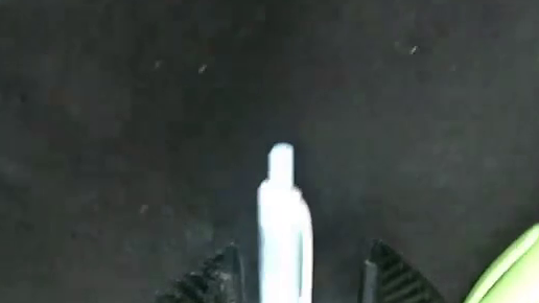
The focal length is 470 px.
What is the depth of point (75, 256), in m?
0.151
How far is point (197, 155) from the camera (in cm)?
13.2
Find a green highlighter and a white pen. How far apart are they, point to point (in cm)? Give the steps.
Green highlighter: at (512, 280), depth ~ 14.3 cm
White pen: at (283, 214), depth ~ 13.1 cm
Gap in the image plane ~ 7.2 cm
Depth gap = 14.3 - 13.1 = 1.2 cm
Straight-line distance = sqrt(gap in the image plane**2 + depth gap**2) = sqrt(7.2**2 + 1.2**2) = 7.3 cm
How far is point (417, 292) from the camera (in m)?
0.110
